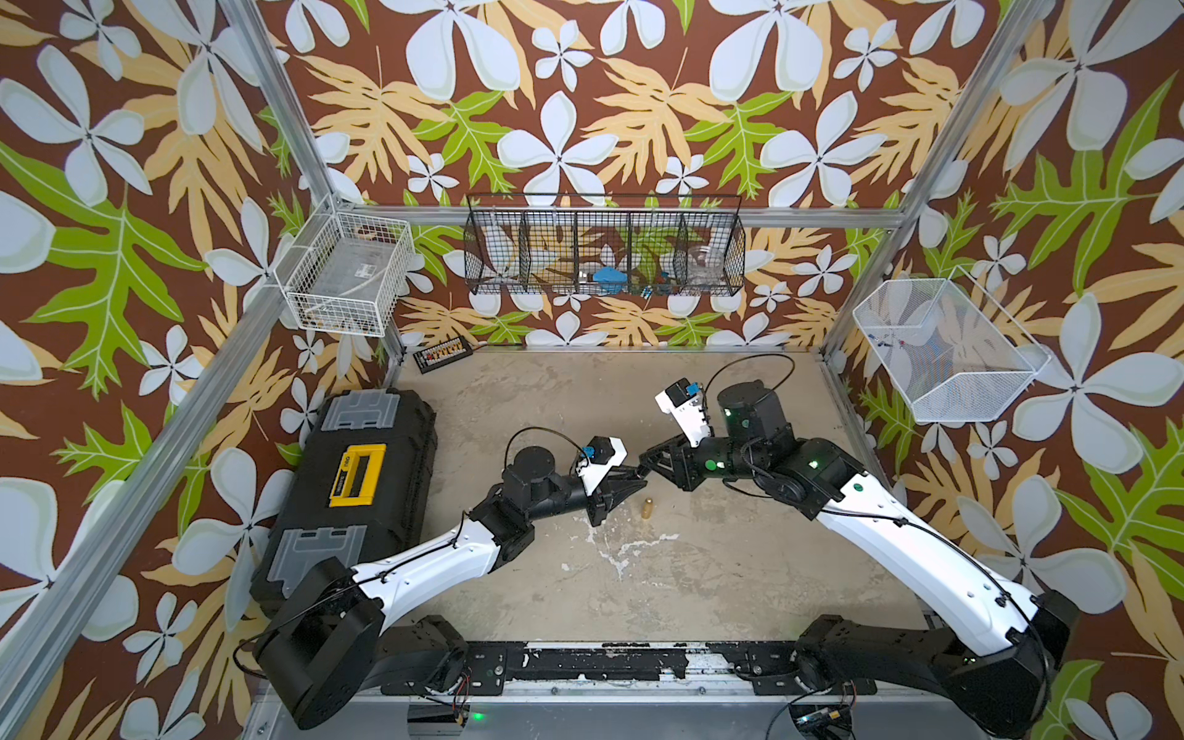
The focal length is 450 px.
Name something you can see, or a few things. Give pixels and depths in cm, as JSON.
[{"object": "black wire basket", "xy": [546, 245], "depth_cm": 102.7}, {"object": "white wire basket", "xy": [347, 277], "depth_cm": 86.9}, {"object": "black base rail", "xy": [763, 668], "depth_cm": 75.7}, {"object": "white mesh basket", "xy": [956, 356], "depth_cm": 82.5}, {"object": "blue item in basket", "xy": [612, 280], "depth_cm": 95.6}, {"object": "small black tray", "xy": [438, 354], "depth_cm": 119.2}]
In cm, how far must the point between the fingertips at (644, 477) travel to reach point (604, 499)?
9.6
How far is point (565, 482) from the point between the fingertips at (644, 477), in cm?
13.6
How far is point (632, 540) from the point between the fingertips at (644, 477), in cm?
23.7
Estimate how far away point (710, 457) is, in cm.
60.6
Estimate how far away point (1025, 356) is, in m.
0.68
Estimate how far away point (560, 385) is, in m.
1.16
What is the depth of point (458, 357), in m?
1.21
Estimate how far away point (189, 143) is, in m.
0.61
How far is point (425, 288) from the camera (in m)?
1.11
